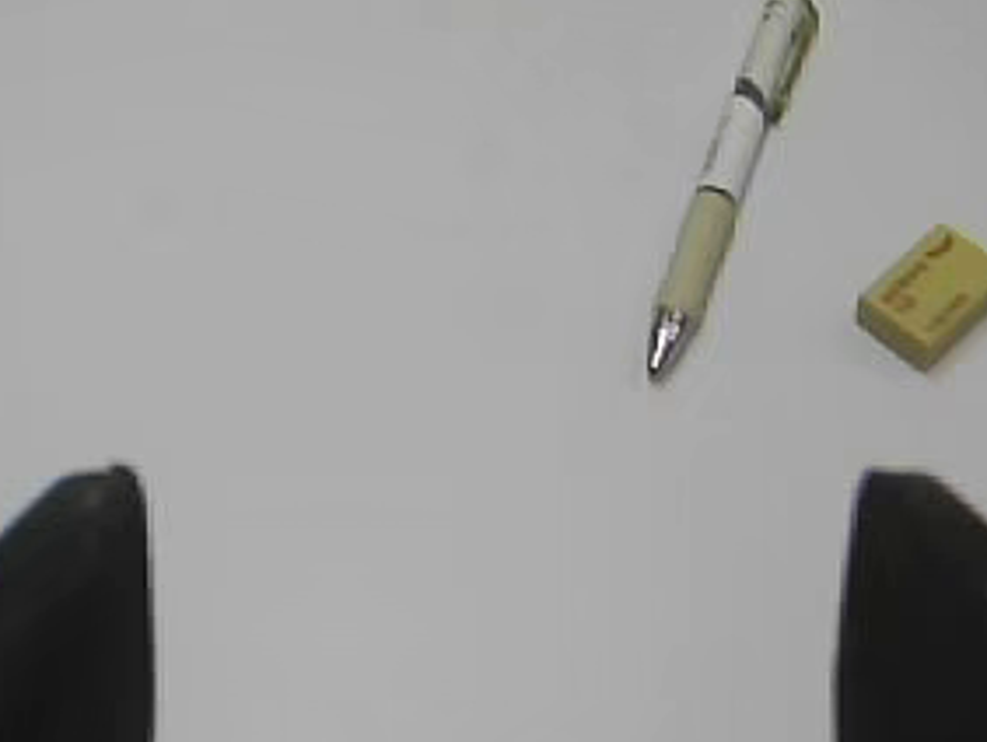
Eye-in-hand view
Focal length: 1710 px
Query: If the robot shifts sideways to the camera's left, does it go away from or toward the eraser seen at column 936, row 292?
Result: away from
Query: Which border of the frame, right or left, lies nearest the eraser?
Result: right
